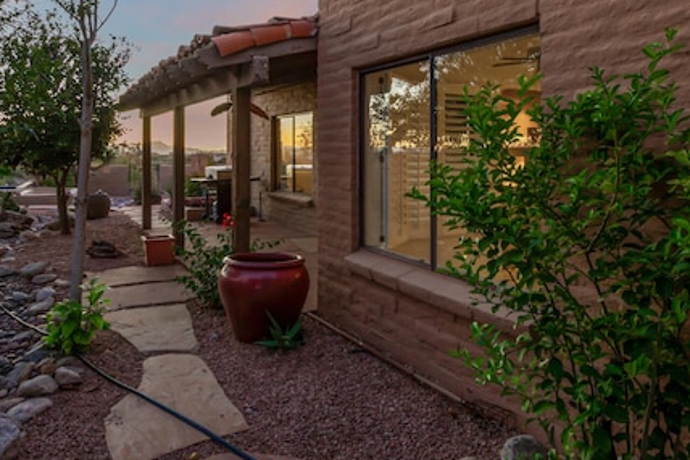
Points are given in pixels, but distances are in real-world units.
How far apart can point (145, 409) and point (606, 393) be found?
2480mm

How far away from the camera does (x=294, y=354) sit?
13.5ft

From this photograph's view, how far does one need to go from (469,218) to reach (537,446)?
1.36 meters

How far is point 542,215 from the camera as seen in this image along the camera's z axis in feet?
6.99

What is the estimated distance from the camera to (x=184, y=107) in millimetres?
7113

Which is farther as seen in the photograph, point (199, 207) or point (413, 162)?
point (199, 207)

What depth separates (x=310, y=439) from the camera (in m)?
3.00

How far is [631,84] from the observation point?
7.21 ft

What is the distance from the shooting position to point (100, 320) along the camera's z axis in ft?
13.3

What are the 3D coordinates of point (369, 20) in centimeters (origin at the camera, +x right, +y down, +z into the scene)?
(19, -161, 414)

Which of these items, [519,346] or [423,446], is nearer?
[519,346]

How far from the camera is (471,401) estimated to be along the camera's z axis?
3371 millimetres

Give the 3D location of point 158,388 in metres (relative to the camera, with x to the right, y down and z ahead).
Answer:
(-1.20, 1.01, 3.52)

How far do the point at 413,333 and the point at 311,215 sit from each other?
16.4ft

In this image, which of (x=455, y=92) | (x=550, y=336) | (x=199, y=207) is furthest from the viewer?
(x=199, y=207)

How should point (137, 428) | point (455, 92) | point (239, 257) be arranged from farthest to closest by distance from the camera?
point (239, 257)
point (455, 92)
point (137, 428)

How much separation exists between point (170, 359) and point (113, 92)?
744 centimetres

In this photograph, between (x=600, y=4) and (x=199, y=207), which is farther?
(x=199, y=207)

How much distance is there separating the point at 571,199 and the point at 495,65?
164 cm

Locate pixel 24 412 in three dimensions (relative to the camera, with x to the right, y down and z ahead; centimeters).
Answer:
(-184, 104, 309)

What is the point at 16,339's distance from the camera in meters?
4.37

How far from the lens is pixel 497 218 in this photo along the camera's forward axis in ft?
6.78

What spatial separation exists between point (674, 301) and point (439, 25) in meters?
2.33
